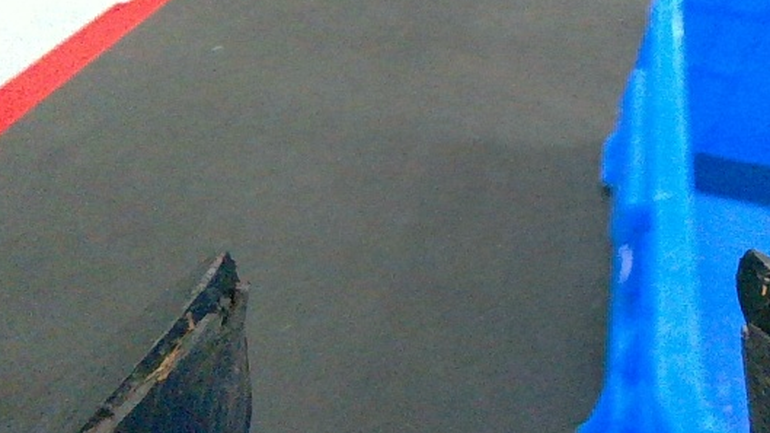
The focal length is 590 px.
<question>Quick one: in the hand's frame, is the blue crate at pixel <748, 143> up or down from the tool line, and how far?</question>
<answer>16.1 centimeters down</answer>
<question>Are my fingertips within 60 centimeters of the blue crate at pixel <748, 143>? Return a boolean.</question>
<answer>True</answer>
